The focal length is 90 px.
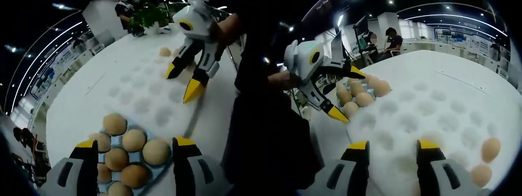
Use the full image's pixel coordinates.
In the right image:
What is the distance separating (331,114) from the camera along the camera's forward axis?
133 mm

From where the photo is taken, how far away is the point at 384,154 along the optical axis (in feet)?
0.342

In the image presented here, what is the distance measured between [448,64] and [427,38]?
569.8cm

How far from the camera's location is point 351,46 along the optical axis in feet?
10.212

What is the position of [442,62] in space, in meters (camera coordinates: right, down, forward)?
(0.324, -0.253, 0.454)

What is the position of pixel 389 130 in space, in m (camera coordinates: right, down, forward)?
(-0.006, 0.049, 0.134)

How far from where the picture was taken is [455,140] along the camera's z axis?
0.312 ft

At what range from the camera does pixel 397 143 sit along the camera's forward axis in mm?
116

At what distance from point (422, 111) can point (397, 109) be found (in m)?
0.049

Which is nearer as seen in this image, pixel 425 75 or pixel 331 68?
pixel 331 68

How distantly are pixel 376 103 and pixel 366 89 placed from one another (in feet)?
0.251

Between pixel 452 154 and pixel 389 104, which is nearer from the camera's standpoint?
pixel 452 154

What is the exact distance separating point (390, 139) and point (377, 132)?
2.5cm

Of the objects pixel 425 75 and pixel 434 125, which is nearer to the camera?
pixel 434 125

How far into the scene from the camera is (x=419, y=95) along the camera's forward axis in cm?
19.0

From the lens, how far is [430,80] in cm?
28.9

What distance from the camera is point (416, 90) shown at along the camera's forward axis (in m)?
0.207
